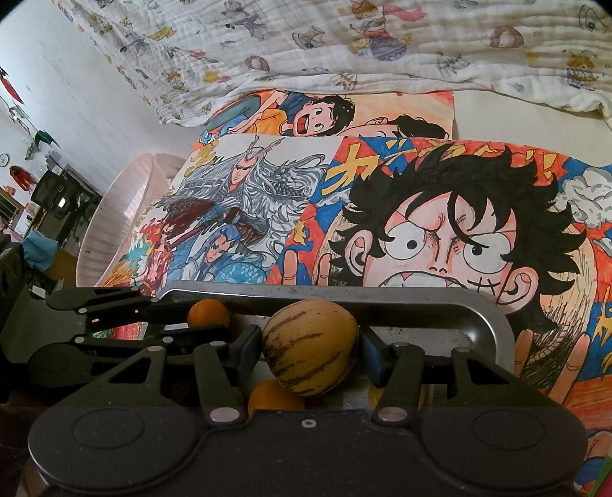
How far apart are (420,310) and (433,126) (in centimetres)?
18.2

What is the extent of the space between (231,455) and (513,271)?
175mm

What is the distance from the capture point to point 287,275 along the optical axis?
0.221m

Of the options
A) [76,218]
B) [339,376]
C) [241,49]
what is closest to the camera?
[339,376]

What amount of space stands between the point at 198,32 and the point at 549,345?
1.717 ft

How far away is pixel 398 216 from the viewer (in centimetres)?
20.1

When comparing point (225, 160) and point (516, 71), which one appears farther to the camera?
point (225, 160)

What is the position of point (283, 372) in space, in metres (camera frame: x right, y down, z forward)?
(-0.011, 0.048, 0.119)

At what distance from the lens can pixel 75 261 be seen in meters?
1.853

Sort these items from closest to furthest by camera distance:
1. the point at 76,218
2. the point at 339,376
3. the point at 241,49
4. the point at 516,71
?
the point at 339,376
the point at 516,71
the point at 241,49
the point at 76,218

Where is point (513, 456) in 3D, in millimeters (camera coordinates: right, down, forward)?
(40, 38, 35)

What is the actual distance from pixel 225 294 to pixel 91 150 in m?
1.723

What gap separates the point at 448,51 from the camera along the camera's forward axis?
203 mm

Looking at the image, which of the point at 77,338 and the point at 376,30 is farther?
the point at 376,30

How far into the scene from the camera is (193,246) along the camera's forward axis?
0.909ft

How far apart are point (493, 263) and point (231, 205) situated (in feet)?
0.833

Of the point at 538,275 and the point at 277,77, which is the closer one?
the point at 538,275

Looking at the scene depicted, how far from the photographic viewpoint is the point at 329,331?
0.387 ft

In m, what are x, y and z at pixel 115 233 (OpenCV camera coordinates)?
(-0.836, -0.130, 1.023)

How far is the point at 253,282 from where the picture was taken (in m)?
0.231

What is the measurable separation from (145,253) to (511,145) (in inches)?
15.98

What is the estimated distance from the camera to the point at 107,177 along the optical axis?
1728 mm

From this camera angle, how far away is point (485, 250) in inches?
6.21
